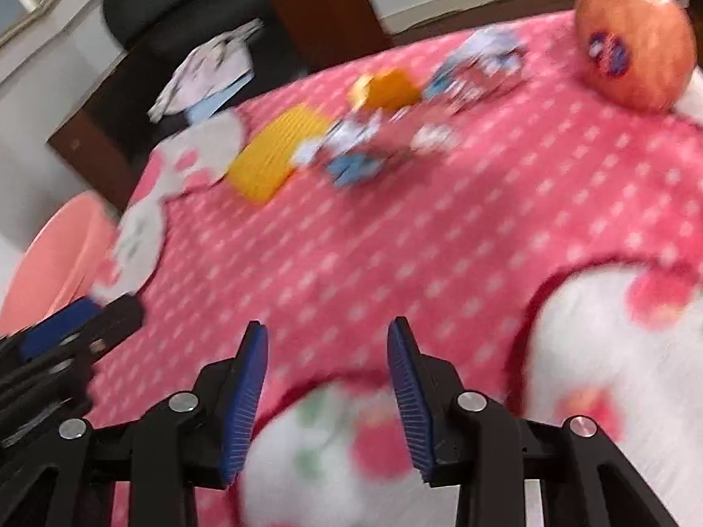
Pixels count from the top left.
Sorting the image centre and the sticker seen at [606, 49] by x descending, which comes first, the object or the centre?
the object
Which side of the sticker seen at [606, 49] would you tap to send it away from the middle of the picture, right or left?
left
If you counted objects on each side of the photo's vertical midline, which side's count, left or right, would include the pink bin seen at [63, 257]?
left
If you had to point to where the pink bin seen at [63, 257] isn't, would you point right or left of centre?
right
